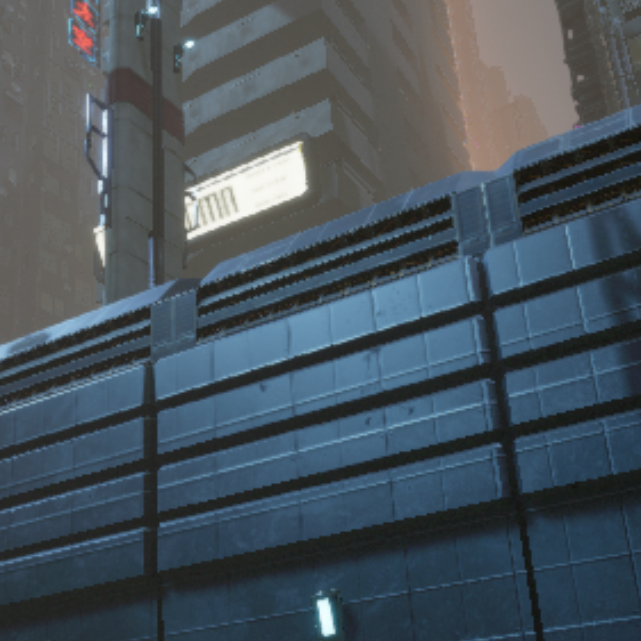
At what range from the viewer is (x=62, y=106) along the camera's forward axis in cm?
6009

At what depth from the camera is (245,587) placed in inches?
426

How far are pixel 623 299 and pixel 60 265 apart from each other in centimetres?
5013

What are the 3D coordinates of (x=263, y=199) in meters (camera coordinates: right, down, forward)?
(-1.89, -4.39, 29.94)

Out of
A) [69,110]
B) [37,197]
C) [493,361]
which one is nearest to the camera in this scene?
[493,361]

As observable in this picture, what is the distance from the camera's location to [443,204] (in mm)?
11676

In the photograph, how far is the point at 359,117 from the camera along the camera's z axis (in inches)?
1321

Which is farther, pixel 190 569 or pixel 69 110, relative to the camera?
pixel 69 110

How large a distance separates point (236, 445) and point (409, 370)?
3.24 metres

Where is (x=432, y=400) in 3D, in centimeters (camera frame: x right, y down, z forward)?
(155, 112, 992)

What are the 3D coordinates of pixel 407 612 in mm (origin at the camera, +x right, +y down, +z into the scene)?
(1125, 3880, 9235)

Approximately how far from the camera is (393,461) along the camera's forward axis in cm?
1001

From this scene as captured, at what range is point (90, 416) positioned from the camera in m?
13.6

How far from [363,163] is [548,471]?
24285 millimetres

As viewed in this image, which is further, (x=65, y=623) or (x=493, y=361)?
(x=65, y=623)

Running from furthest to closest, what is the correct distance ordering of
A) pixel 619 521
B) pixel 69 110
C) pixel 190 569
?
pixel 69 110, pixel 190 569, pixel 619 521

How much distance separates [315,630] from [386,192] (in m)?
25.1

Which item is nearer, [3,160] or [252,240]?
[252,240]

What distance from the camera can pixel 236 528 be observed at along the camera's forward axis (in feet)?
36.2

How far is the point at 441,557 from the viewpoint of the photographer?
9236 mm

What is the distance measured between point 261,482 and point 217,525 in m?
0.96

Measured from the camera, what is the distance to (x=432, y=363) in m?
10.1

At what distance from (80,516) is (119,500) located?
855 mm
